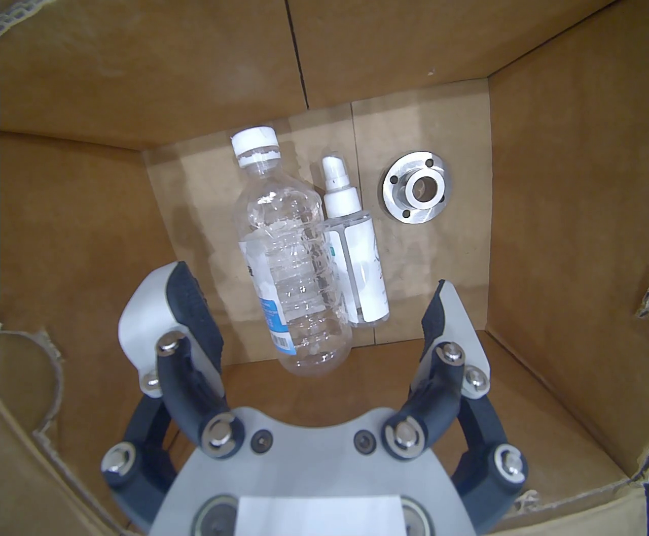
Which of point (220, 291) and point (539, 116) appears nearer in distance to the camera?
point (539, 116)

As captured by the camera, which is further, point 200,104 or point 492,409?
point 200,104

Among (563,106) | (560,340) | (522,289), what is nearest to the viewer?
(563,106)

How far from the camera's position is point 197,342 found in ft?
0.28

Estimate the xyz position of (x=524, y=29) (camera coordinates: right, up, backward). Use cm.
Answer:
(11.3, 13.1, -11.3)

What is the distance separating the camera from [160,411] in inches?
3.11

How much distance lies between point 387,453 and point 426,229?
0.20 meters

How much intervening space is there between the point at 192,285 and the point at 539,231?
0.23 meters

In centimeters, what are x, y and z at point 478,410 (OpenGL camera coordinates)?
(5.1, -4.4, -7.3)

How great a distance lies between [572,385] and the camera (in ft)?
0.50

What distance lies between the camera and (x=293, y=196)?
0.16 m

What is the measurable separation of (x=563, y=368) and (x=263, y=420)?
0.21 metres

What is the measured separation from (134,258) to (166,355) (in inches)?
5.86

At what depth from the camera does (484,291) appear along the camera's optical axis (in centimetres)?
23.1

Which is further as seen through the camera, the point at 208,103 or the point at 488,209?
the point at 488,209

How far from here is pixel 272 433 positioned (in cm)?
5.8

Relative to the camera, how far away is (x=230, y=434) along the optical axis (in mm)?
56

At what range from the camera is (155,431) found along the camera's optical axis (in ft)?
0.25

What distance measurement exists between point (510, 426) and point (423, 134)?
0.22 m

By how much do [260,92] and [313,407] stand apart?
22.8 cm

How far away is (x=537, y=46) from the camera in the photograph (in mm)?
133

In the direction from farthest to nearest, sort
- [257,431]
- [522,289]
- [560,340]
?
[522,289] > [560,340] > [257,431]

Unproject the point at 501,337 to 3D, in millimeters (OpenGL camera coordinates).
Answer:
(176, -63, -222)
